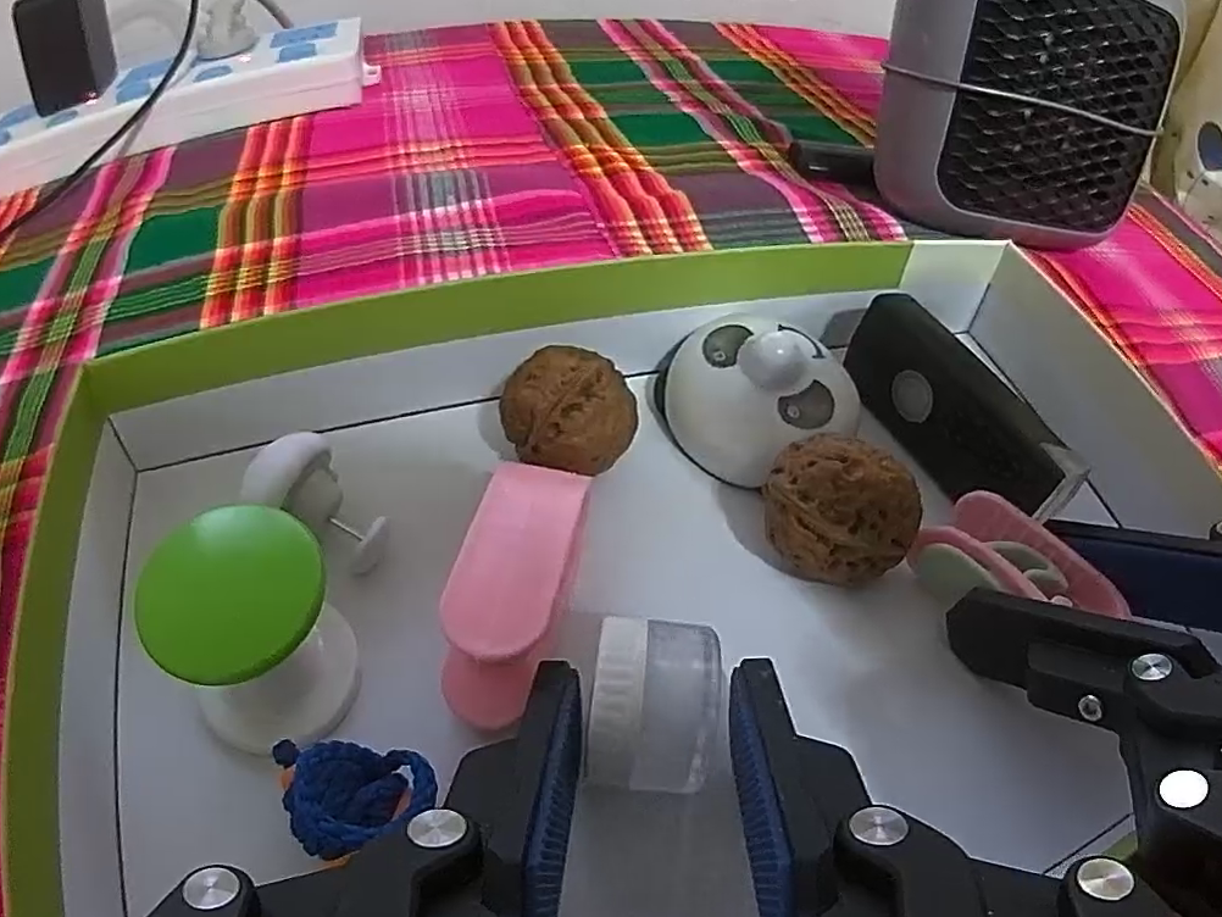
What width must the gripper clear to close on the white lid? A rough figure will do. Close to 0.02 m.
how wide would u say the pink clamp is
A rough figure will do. I'd estimate 0.02 m.
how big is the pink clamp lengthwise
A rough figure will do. close to 0.05 m
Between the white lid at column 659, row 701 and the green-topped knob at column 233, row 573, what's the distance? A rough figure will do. approx 0.07 m
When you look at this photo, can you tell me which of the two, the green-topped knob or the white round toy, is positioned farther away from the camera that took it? The white round toy, I'd say.
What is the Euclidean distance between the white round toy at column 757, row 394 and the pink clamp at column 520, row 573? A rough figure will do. Close to 0.07 m.
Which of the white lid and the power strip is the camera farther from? That's the power strip.
